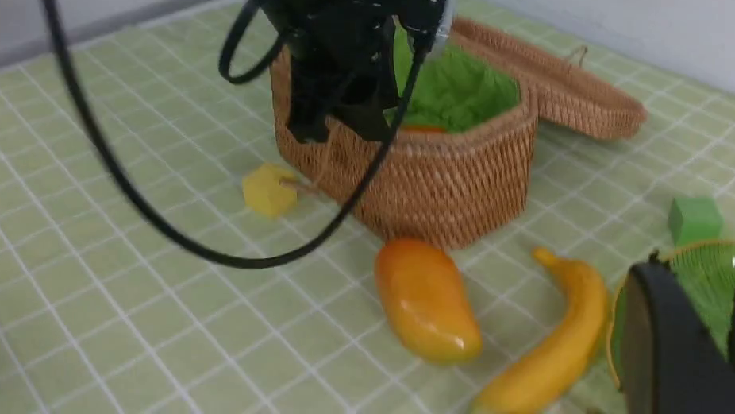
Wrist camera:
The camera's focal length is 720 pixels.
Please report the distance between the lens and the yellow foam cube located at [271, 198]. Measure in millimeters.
Approx. 654 mm

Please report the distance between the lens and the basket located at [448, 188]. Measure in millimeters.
Approx. 580 mm

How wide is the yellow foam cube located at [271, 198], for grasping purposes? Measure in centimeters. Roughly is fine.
Approx. 5 cm

